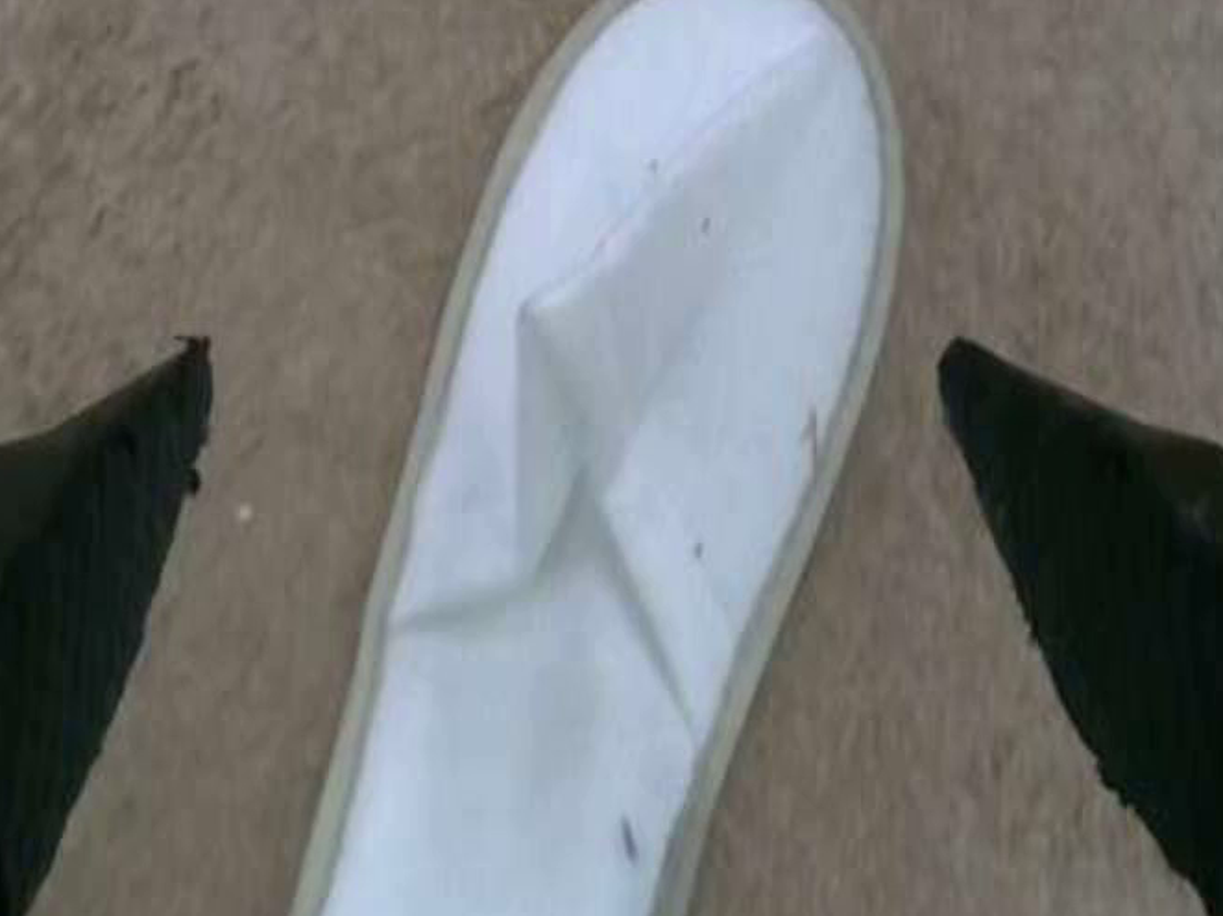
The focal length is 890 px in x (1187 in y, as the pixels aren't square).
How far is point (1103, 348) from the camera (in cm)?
24.1
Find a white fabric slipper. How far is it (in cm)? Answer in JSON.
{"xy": [638, 492], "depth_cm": 21.0}
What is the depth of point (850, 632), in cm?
22.4
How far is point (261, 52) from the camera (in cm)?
27.2
